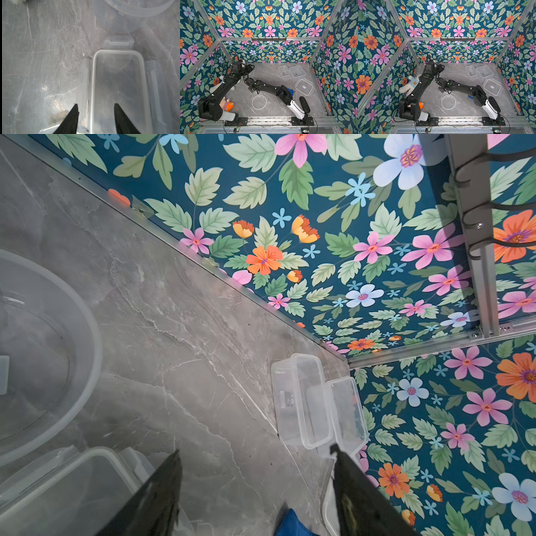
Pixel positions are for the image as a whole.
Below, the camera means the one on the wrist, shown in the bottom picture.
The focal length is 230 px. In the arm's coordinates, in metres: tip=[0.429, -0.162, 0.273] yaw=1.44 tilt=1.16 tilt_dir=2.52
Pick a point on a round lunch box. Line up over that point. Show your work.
Round lunch box: at (20, 356)
Going straight down, the gripper lands at: (94, 461)
Gap right in the image: about -0.091 m
Gap up in the image: about 0.089 m
Image right, in the arm's axes = (cos(yaw), sin(yaw)) = (cos(1.44), sin(1.44)) = (0.130, 0.991)
Image up, in the arm's axes = (-sin(yaw), cos(yaw)) = (-0.991, 0.130)
Move = gap right * image right + gap up * image up = -0.091 * (0.130, 0.991) + 0.089 * (-0.991, 0.130) = (-0.100, -0.079) m
New position = tip + move = (0.429, -0.162) + (-0.100, -0.079) = (0.329, -0.241) m
Length of the move = sqrt((-0.100)^2 + (-0.079)^2) = 0.127 m
Lined up already (within 0.02 m)? 0.127 >= 0.02, so no
